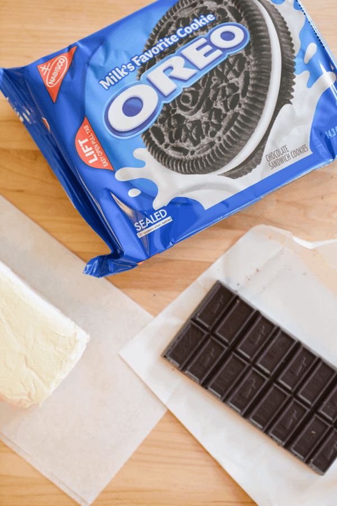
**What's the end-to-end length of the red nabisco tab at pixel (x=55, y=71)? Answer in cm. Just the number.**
3.8

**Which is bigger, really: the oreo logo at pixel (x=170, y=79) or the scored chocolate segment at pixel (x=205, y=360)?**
oreo logo

